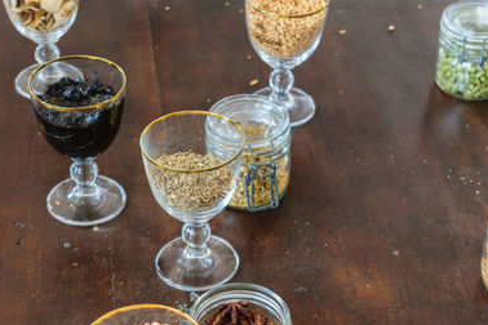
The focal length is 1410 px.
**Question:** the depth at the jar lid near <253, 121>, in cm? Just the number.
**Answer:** 121

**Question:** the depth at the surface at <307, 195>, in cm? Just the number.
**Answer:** 122

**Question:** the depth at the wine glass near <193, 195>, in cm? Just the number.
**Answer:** 109

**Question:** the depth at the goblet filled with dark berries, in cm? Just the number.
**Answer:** 116

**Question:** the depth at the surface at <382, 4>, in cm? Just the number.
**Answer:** 147

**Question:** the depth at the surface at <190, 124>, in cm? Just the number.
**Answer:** 116

